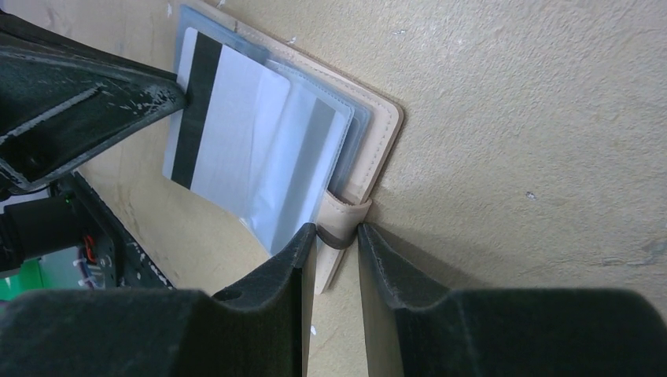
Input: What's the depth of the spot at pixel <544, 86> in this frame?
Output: 9.8 cm
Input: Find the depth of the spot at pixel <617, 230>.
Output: 9.6 cm
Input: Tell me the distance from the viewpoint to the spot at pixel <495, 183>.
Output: 11.3 cm
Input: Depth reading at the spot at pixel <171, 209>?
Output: 27.0 cm
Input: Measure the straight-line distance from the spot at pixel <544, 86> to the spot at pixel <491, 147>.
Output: 2.3 cm
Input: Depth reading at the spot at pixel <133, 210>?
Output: 32.4 cm
